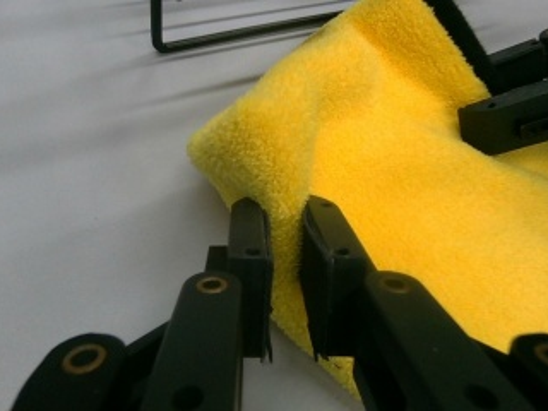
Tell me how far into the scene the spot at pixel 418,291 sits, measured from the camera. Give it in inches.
2.8 in
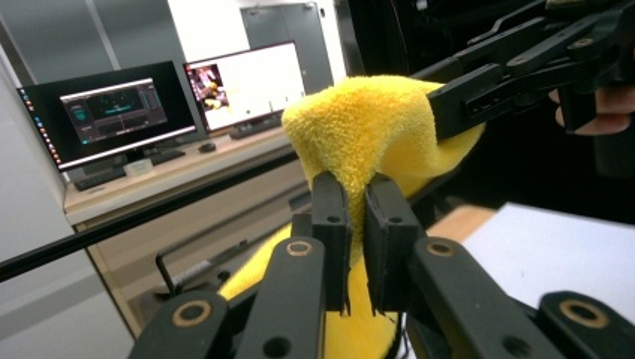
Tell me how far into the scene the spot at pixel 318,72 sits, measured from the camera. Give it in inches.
179.8 in
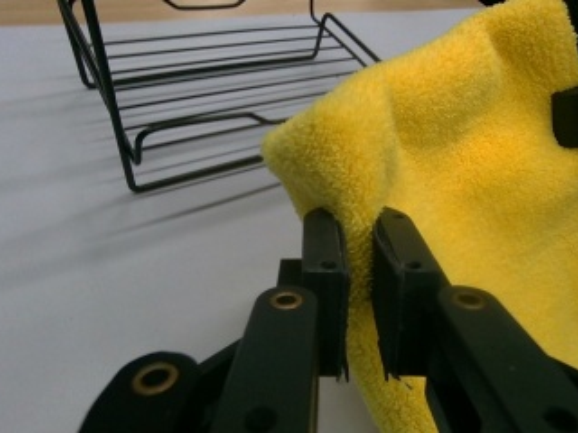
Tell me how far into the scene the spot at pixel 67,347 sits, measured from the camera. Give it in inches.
7.0 in
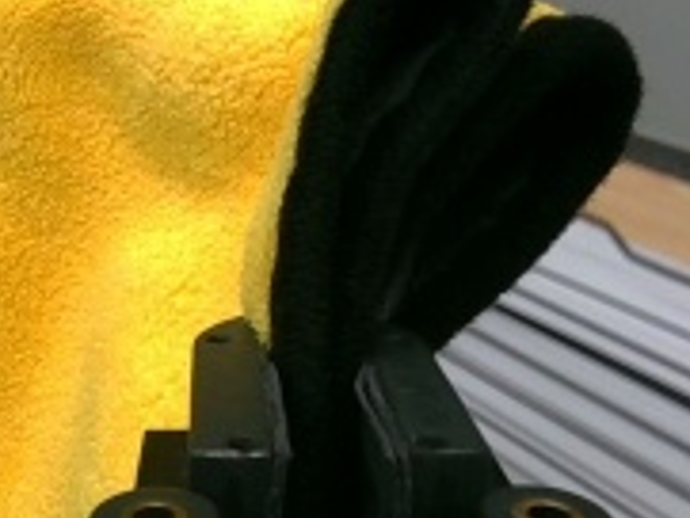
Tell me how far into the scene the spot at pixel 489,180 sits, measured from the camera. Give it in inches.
4.4 in
